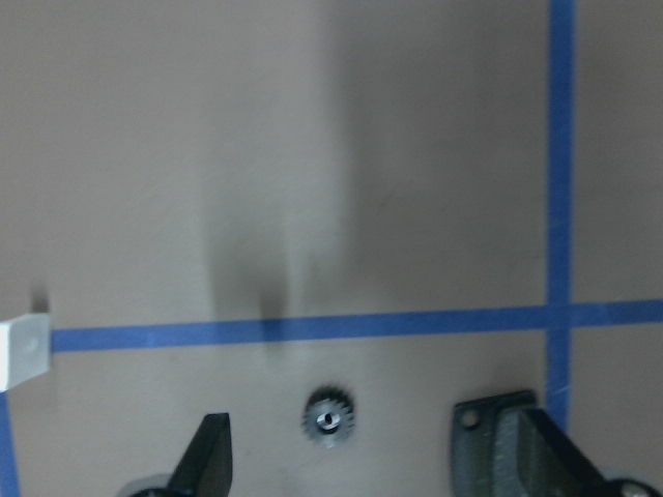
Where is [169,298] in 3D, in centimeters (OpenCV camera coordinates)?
(-7.2, 2.2, 20.6)

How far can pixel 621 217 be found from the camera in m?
0.198

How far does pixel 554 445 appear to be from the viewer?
0.402 feet

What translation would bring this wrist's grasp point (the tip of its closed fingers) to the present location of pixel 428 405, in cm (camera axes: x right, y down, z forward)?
(2.8, 1.0, 4.8)

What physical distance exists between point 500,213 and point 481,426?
93 millimetres

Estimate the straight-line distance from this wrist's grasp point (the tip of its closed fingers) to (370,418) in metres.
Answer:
0.052

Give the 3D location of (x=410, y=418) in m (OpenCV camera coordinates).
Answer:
(0.033, 0.075, 0.209)

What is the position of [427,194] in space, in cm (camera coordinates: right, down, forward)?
(3.8, -2.2, 19.9)

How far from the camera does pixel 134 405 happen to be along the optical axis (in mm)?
211

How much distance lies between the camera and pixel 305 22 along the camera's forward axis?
19.2 centimetres

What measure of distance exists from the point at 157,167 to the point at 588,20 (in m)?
0.185

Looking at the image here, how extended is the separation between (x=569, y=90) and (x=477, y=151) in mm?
44

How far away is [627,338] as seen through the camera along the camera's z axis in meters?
0.205

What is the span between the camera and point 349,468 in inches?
8.37

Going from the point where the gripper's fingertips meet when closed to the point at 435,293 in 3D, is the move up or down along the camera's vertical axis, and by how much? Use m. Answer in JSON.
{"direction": "up", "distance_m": 0.039}

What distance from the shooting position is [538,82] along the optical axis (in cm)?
19.3

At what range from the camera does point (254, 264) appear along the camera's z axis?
0.203 metres

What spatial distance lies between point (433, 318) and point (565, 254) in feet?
0.201

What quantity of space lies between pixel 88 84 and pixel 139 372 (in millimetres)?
123

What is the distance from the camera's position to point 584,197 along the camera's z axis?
0.198m

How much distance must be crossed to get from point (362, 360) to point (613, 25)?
0.560ft

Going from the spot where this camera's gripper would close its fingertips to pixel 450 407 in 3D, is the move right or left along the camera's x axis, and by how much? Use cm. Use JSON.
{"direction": "right", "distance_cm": 3.8}
